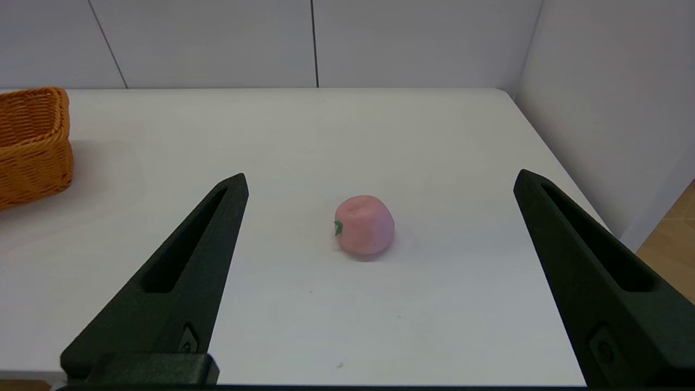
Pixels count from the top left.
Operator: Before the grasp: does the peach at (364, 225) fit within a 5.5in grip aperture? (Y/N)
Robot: Y
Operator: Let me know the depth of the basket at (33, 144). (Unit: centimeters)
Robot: 40.7cm
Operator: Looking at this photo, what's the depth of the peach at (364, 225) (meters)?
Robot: 0.327m
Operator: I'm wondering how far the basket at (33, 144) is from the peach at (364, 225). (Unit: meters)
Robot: 0.401m
